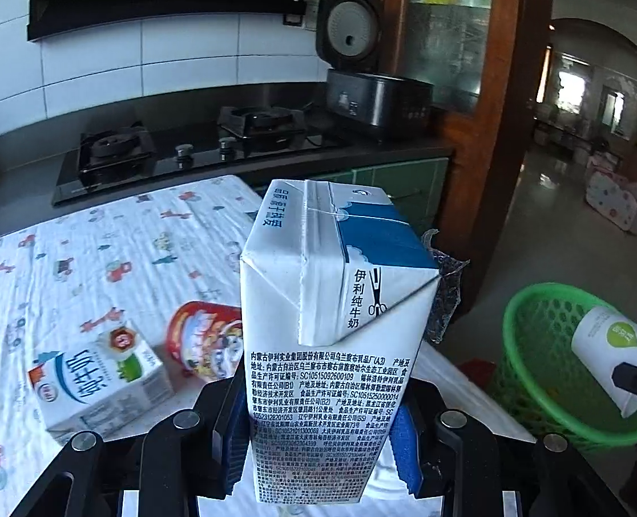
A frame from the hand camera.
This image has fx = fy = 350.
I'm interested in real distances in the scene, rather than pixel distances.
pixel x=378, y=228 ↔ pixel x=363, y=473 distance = 0.081 meters
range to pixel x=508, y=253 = 1.979 meters
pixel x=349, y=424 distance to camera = 0.089 meters
